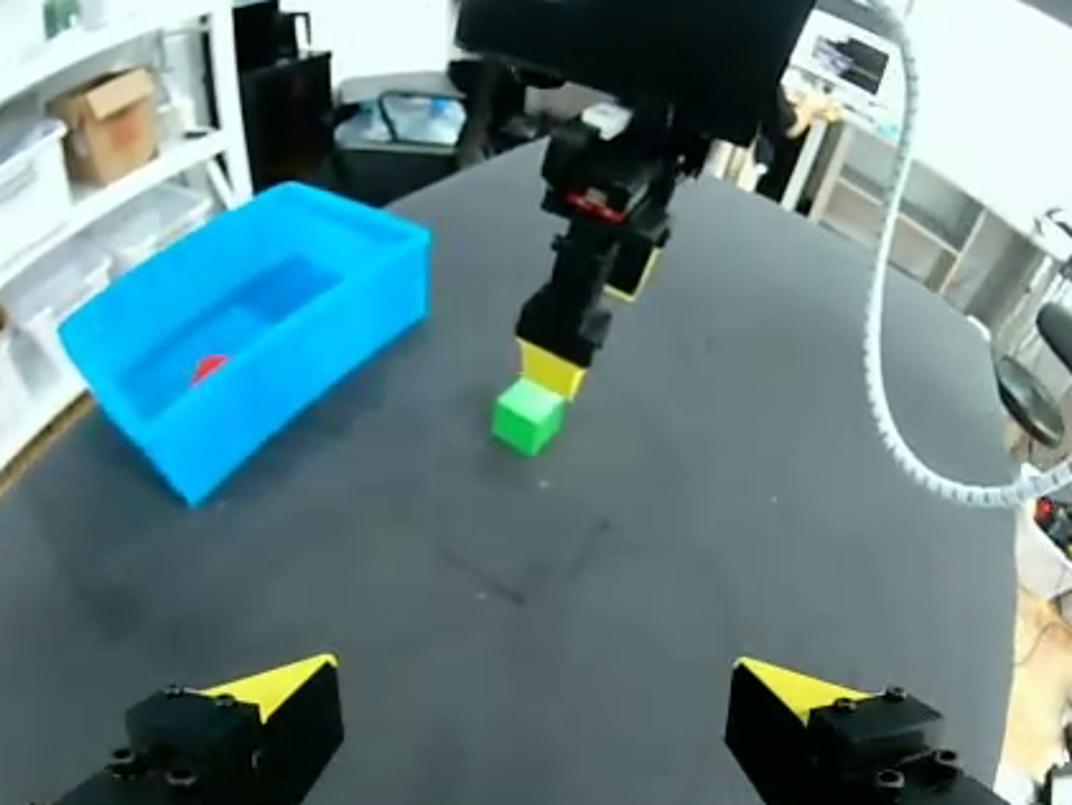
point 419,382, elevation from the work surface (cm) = 0.0
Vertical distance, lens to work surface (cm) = 25.2
